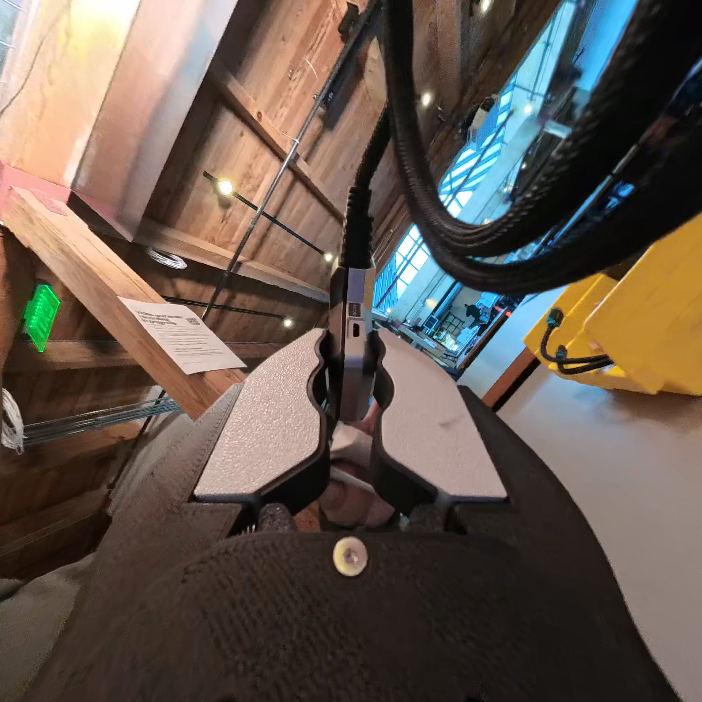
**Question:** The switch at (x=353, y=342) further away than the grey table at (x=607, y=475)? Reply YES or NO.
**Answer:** NO

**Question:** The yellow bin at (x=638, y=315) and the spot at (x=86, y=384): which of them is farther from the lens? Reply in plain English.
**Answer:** Looking at the yellow bin at (x=638, y=315) and the spot at (x=86, y=384), the one further back is the spot at (x=86, y=384).

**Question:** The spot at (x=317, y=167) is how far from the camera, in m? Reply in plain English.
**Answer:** The estimated depth of the spot at (x=317, y=167) from the camera is 3.600 meters.

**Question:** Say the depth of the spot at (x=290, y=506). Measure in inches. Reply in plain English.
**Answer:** From the lens, the spot at (x=290, y=506) is about 2.8 inches away.

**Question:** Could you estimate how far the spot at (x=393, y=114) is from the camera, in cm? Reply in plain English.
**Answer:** From where the picture was taken, the spot at (x=393, y=114) is about 8.6 centimeters away.

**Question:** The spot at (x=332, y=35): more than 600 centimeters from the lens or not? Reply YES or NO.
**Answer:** NO

